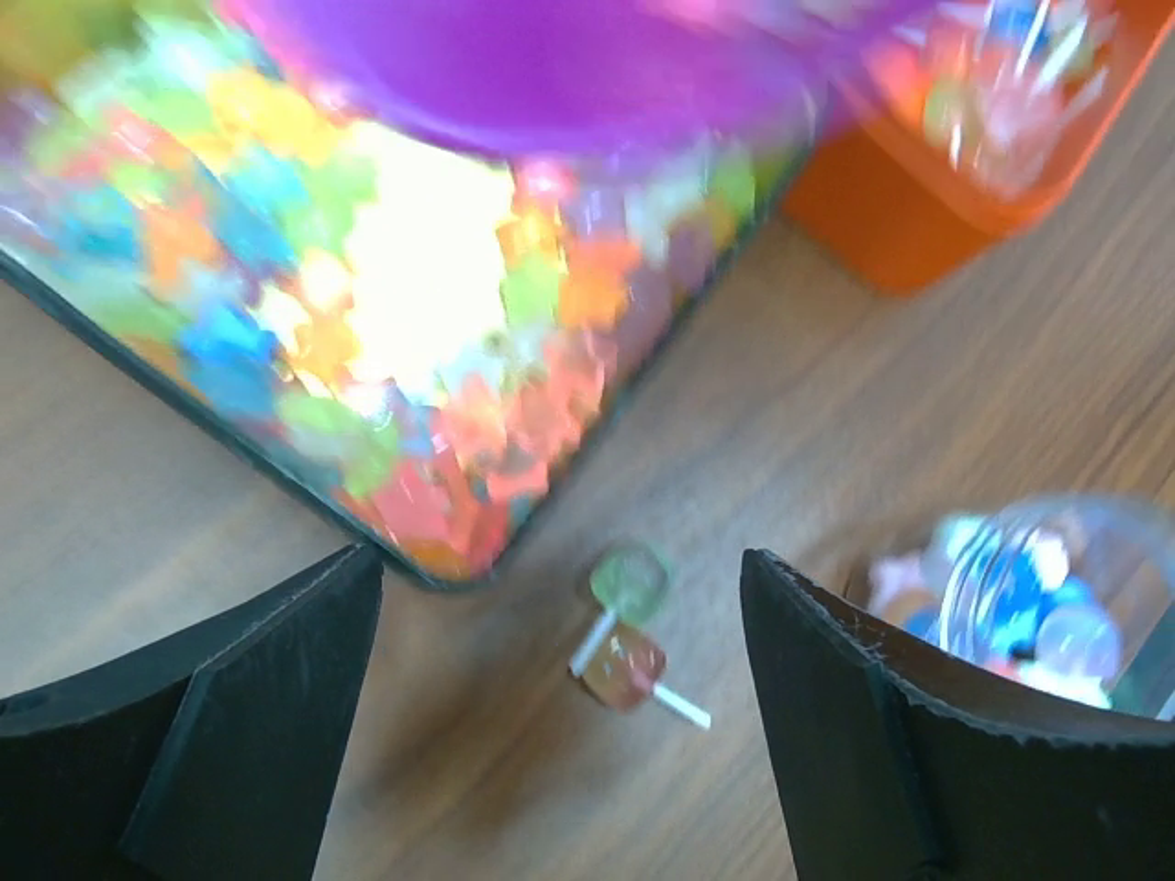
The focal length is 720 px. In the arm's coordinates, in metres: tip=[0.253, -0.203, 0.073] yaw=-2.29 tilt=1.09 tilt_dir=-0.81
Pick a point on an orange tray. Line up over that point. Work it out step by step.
Orange tray: at (878, 197)
Going straight down, the gripper lands at: (529, 579)
Error right in the picture ~ 0.098 m
Error up in the picture ~ 0.113 m
Picture right, in the arm's axes = (cos(yaw), sin(yaw)) = (cos(-2.29), sin(-2.29)) = (-0.659, -0.752)
Picture up, in the arm's axes = (-sin(yaw), cos(yaw)) = (0.752, -0.659)
Move = error right * picture right + error up * picture up = 0.098 * (-0.659, -0.752) + 0.113 * (0.752, -0.659) = (0.020, -0.148) m
Goal = tip + move = (0.253, -0.203) + (0.020, -0.148) = (0.273, -0.351) m
Length of the move = sqrt(0.020**2 + (-0.148)**2) = 0.149 m
Already lined up (within 0.02 m)? 0.149 >= 0.02, so no
